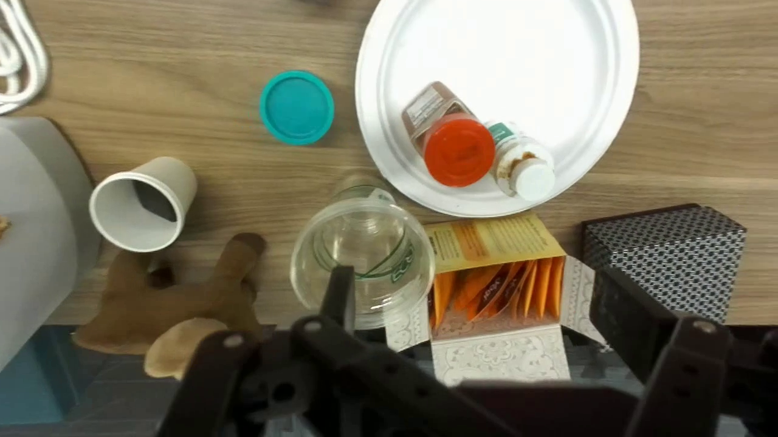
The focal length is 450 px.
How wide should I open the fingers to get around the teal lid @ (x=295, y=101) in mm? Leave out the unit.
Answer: 50
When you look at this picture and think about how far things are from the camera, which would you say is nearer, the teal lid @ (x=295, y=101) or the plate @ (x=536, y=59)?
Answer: teal lid
